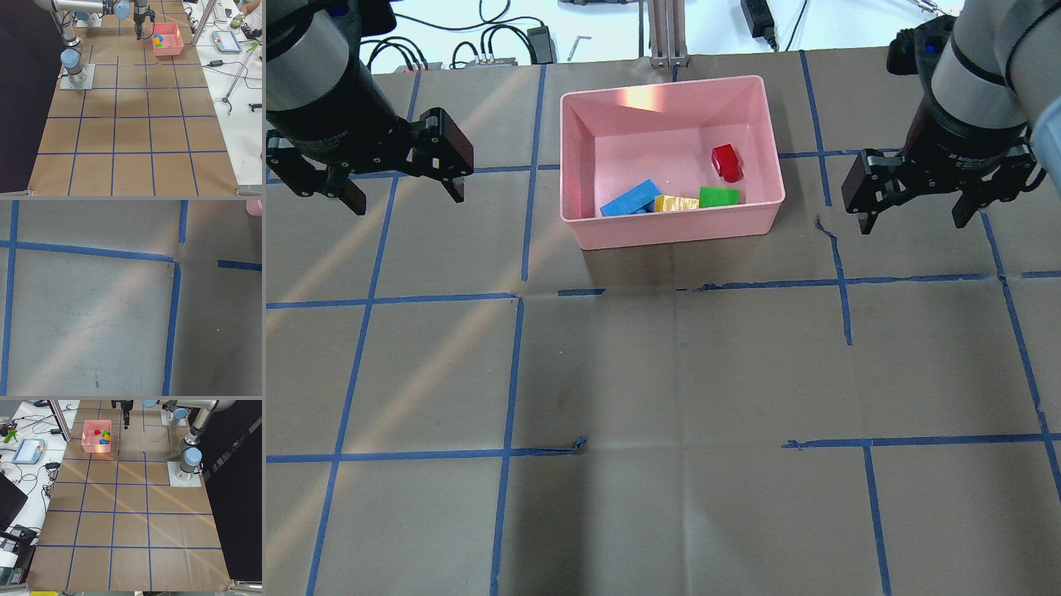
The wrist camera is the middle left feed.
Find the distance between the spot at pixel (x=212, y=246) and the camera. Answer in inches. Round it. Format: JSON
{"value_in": 19}
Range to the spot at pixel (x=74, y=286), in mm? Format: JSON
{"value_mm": 510}
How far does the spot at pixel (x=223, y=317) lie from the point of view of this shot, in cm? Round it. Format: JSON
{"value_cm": 49}
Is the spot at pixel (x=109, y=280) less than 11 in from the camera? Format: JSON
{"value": false}
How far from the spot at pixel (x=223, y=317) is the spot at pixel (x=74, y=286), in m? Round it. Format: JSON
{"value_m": 0.22}
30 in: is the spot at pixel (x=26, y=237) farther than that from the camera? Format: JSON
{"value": false}
